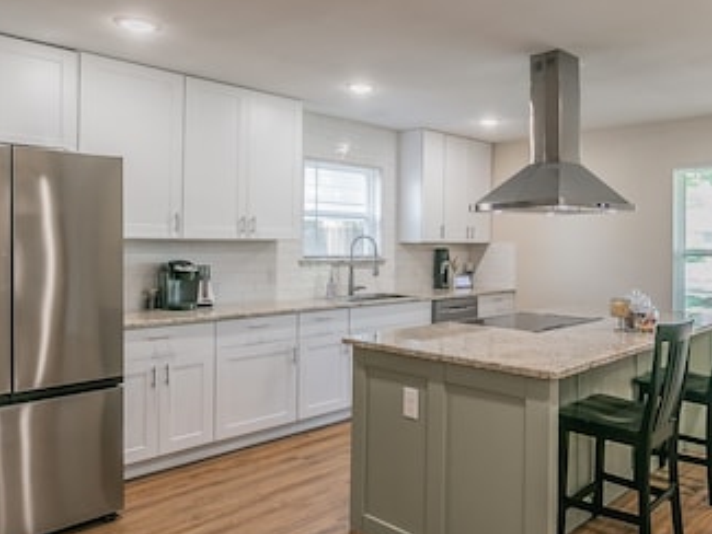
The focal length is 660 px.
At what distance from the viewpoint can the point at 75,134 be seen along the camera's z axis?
3958 mm

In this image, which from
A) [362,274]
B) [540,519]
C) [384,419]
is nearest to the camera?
[540,519]

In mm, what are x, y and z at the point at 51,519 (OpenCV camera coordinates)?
(-1332, 1135, 3270)

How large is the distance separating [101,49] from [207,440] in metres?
2.35

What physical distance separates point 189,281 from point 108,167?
1.27m

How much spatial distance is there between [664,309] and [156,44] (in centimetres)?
421

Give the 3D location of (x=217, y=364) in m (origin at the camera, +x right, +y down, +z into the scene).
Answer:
(-0.81, 0.60, 4.27)

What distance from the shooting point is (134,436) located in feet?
13.0

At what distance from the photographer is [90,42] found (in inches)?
148

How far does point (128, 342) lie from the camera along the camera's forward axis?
12.8ft

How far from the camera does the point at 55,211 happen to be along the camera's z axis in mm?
3244

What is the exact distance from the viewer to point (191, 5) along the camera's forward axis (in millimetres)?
3090

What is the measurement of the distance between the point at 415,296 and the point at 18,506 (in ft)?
10.5

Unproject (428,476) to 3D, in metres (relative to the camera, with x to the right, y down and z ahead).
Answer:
(0.32, 0.88, 2.79)

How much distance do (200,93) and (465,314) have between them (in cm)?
285

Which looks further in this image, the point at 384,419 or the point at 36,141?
the point at 36,141

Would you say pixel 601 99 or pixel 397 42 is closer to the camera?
pixel 397 42

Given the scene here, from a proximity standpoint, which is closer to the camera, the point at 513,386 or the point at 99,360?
the point at 513,386

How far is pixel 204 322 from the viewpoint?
13.7 ft

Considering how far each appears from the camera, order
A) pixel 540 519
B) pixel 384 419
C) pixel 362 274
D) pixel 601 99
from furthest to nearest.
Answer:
pixel 362 274 > pixel 601 99 > pixel 384 419 > pixel 540 519

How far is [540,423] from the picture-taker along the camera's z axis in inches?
92.3

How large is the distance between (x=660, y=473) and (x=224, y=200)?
3.26m

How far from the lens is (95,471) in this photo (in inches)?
134
